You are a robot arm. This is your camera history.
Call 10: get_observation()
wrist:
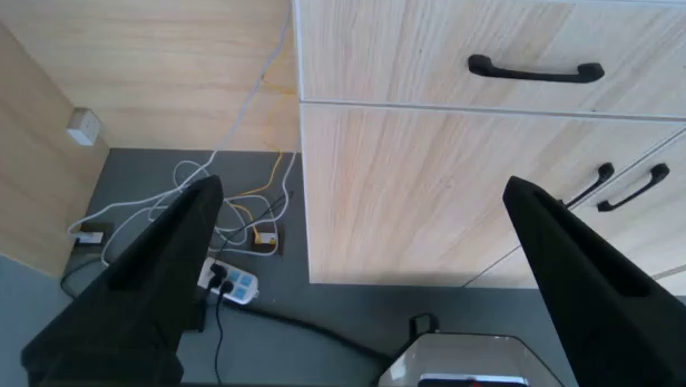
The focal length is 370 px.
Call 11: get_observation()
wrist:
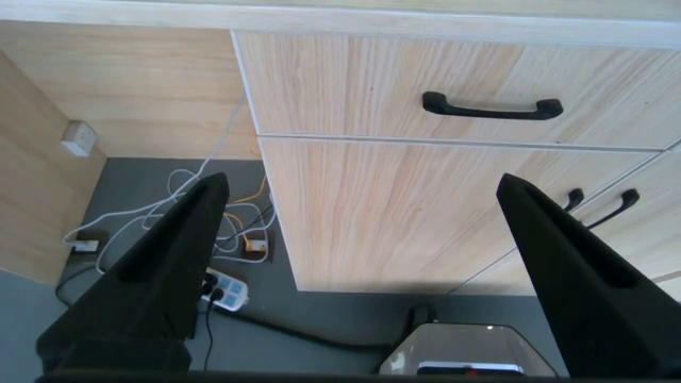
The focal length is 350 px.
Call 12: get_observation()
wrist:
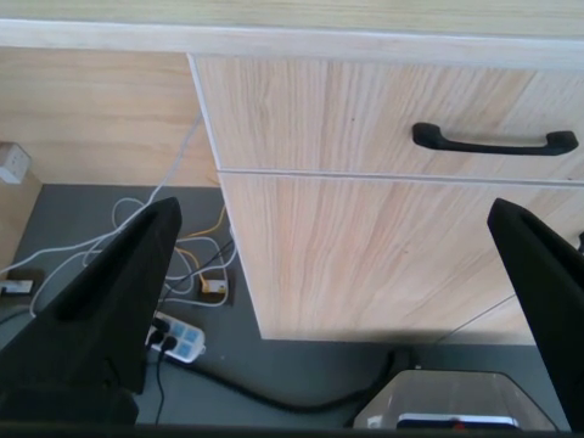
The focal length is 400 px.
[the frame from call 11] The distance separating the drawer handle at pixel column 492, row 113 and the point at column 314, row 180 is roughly 0.24 m.
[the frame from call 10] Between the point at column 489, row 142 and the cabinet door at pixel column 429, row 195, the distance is 0.16 m.
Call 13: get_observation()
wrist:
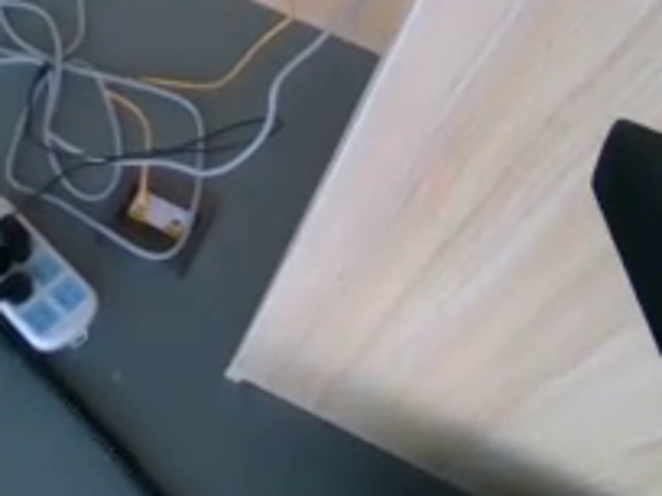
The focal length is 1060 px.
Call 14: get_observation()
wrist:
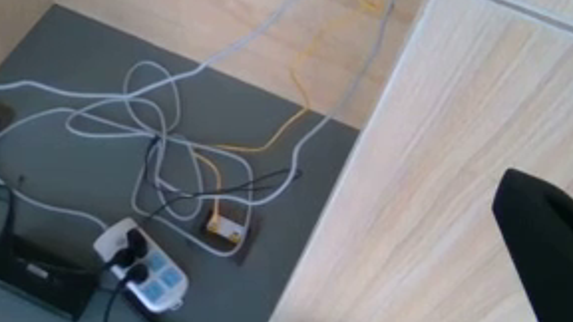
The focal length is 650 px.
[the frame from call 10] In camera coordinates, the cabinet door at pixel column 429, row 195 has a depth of 0.63 m.
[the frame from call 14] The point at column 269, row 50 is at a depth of 1.32 m.
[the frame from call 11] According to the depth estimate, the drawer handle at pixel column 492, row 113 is 0.36 m from the camera.
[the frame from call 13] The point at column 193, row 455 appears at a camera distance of 1.14 m.
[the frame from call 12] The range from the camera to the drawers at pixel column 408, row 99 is 0.31 m.
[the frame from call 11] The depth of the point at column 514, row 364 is 0.81 m.
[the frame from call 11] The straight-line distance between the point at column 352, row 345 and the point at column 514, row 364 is 0.44 m.
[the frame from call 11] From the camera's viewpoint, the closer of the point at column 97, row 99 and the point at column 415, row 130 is the point at column 415, row 130.
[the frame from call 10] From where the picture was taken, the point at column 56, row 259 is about 1.06 m away.
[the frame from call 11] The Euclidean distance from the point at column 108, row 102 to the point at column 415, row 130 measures 1.04 m.
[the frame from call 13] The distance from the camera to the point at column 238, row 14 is 1.36 m.
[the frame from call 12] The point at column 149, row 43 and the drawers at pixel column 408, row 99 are 0.19 m apart.
